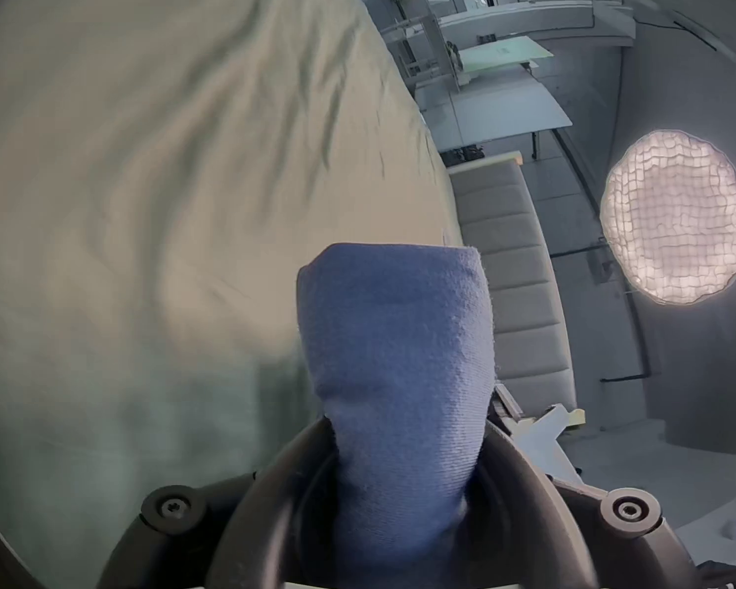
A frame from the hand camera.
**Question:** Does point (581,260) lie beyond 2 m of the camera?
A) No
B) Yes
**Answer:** B

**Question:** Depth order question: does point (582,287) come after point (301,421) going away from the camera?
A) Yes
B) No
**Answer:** A

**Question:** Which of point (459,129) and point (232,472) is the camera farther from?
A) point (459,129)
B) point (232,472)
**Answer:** A

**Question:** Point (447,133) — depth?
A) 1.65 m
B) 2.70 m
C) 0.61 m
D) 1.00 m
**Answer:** B

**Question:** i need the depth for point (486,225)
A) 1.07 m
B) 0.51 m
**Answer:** A

